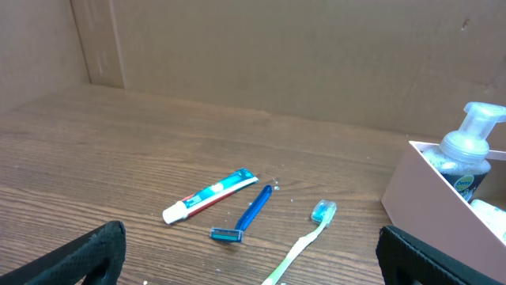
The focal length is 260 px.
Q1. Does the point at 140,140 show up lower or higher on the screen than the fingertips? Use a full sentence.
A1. In the picture, the point at 140,140 appears higher than the fingertips.

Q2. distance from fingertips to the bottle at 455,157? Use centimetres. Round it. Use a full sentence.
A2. The separation between the fingertips and the bottle at 455,157 measures 29 centimeters.

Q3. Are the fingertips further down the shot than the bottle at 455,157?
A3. Yes.

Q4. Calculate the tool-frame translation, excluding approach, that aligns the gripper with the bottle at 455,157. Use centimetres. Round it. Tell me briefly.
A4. Go 22 centimeters to the right and 6 centimeters down.

